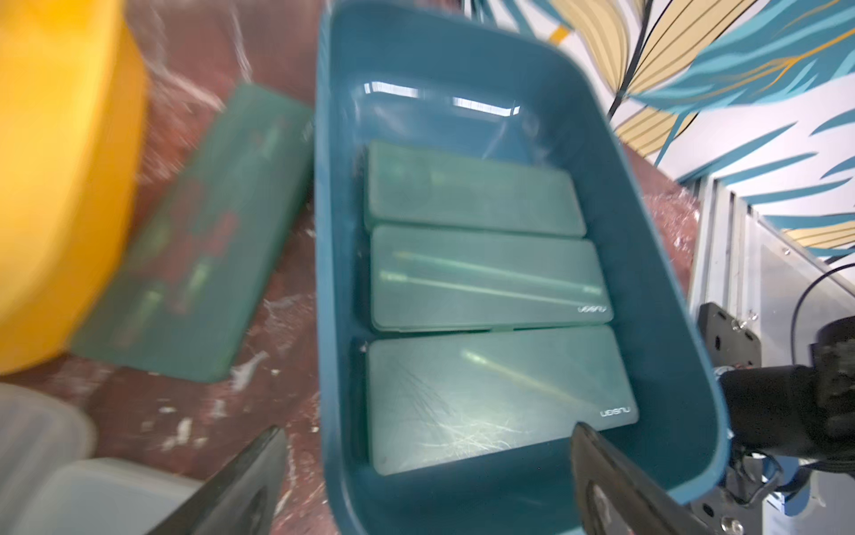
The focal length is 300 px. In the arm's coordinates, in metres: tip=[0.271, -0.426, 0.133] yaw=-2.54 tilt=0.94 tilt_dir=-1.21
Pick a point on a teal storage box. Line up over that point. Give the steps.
Teal storage box: at (441, 188)
Going straight down, the gripper lands at: (381, 426)
Offset right in the image ~ 0.039 m
Offset up in the image ~ 0.161 m
Image right, in the arm's axes = (cos(yaw), sin(yaw)) = (cos(-2.54), sin(-2.54)) = (-0.824, -0.566)
Image up, in the arm's axes = (-sin(yaw), cos(yaw)) = (0.566, -0.824)
Move = offset right * image right + offset up * image up = 0.039 * (-0.824, -0.566) + 0.161 * (0.566, -0.824) = (0.059, -0.155) m
Goal = tip + move = (0.271, -0.426) + (0.059, -0.155) = (0.330, -0.581) m
Length of the move = sqrt(0.059**2 + (-0.155)**2) = 0.166 m
Lined up to begin with (within 0.02 m)? 0.166 >= 0.02, so no
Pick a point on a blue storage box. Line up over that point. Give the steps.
Blue storage box: at (432, 80)
Going straight down, the gripper lands at: (381, 426)
Offset right in the image ~ 0.036 m
Offset up in the image ~ 0.294 m
Image right, in the arm's axes = (cos(yaw), sin(yaw)) = (cos(-2.54), sin(-2.54)) = (-0.824, -0.566)
Image up, in the arm's axes = (-sin(yaw), cos(yaw)) = (0.566, -0.824)
Move = offset right * image right + offset up * image up = 0.036 * (-0.824, -0.566) + 0.294 * (0.566, -0.824) = (0.137, -0.263) m
Goal = tip + move = (0.271, -0.426) + (0.137, -0.263) = (0.408, -0.689) m
Length of the move = sqrt(0.137**2 + (-0.263)**2) = 0.297 m
Lined up to begin with (within 0.02 m)? 0.297 >= 0.02, so no
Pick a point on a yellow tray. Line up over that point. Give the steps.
Yellow tray: at (81, 175)
Going straight down, the gripper lands at: (381, 426)
Offset right in the image ~ -0.147 m
Offset up in the image ~ 0.096 m
Image right, in the arm's axes = (cos(yaw), sin(yaw)) = (cos(-2.54), sin(-2.54)) = (-0.824, -0.566)
Image up, in the arm's axes = (-sin(yaw), cos(yaw)) = (0.566, -0.824)
Move = offset right * image right + offset up * image up = -0.147 * (-0.824, -0.566) + 0.096 * (0.566, -0.824) = (0.175, 0.004) m
Goal = tip + move = (0.271, -0.426) + (0.175, 0.004) = (0.446, -0.422) m
Length of the move = sqrt(0.175**2 + 0.004**2) = 0.175 m
Lined up to begin with (within 0.02 m)? 0.175 >= 0.02, so no
